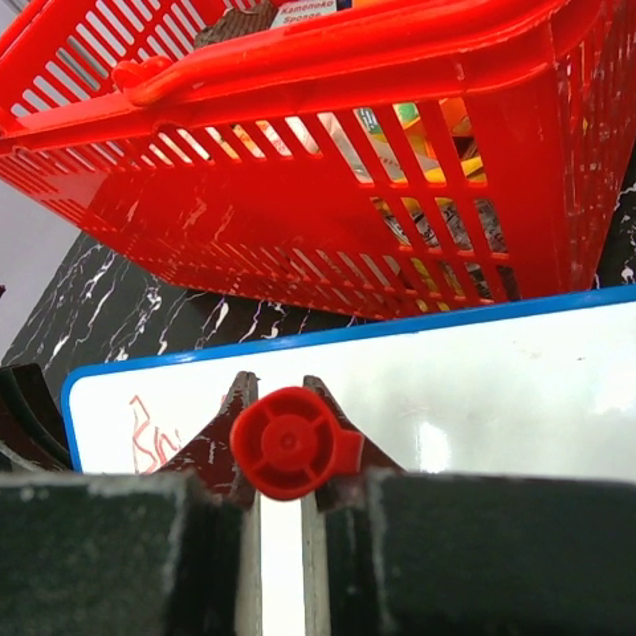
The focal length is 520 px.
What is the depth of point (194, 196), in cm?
29.1
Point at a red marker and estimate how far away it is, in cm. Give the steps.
Position in the image: (294, 443)
Edges: (274, 392), (315, 489)
Size in the image = √((315 - 274)² + (489 - 392)²) = 105 px
True size ≈ 1.5 cm
Distance = focal length × true size / size in the image = 520 × 1.5 / 105 = 7.4 cm
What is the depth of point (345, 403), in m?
0.206
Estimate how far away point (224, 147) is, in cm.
23.0
